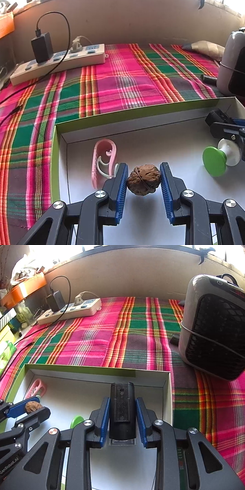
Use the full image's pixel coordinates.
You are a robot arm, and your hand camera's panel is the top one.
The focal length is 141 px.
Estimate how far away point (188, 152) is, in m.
0.154
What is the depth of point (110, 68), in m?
0.263
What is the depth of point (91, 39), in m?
0.378
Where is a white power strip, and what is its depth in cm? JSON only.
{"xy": [84, 59], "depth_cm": 25.6}
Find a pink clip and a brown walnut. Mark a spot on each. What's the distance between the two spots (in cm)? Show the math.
Pink clip: at (103, 158), depth ≈ 13.0 cm
Brown walnut: at (143, 179), depth ≈ 9.6 cm
Offset in the image plane ≈ 3.9 cm
Depth offset = 13.0 - 9.6 = 3.4 cm
Distance = √(offset in the image plane² + depth offset²) = √(3.9² + 3.4²) = 5.2 cm
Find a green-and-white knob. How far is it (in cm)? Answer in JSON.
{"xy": [217, 159], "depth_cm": 12.2}
